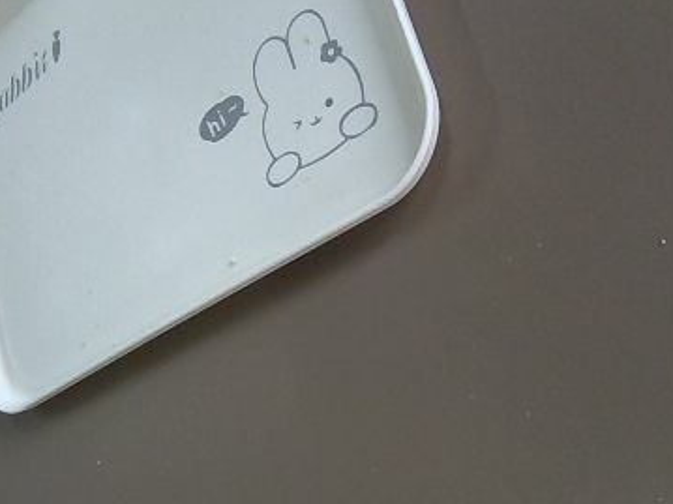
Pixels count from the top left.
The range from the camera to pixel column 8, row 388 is 46.5 centimetres.
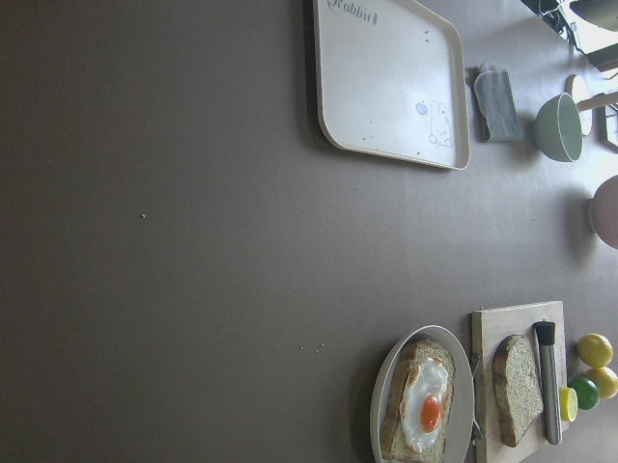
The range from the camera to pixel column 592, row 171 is 112.8 centimetres.
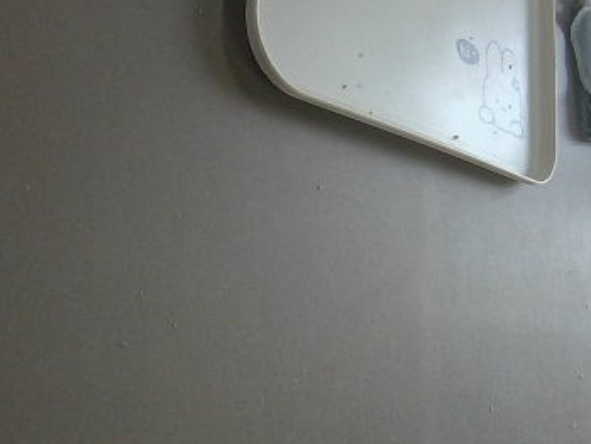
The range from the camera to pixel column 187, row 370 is 34.2 centimetres.
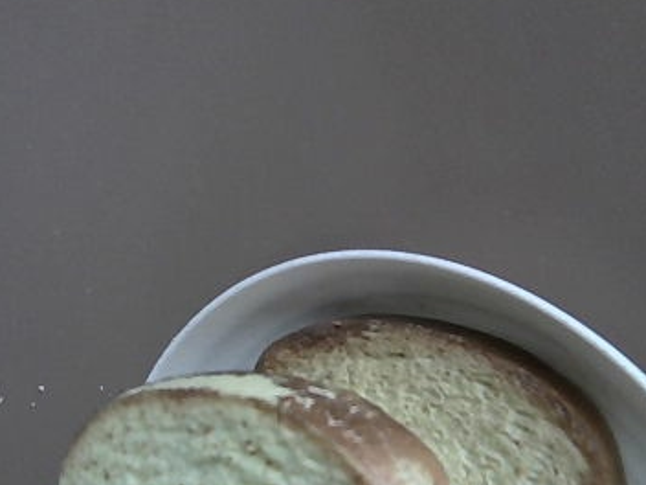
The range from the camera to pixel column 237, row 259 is 27.5 centimetres.
